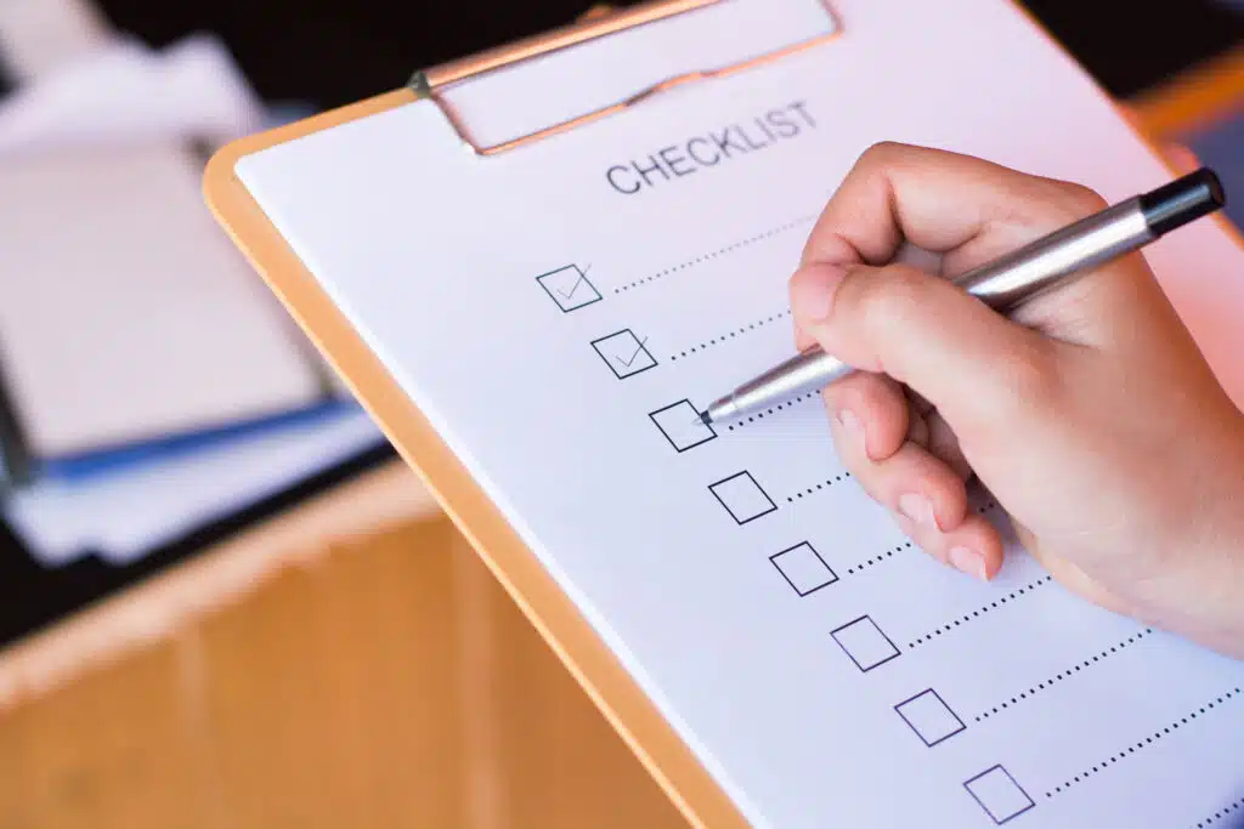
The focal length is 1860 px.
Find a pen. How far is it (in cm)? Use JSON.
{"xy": [1011, 279], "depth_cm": 42.8}
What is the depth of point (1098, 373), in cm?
42.5
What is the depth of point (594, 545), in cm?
41.9
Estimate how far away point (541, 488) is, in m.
0.424
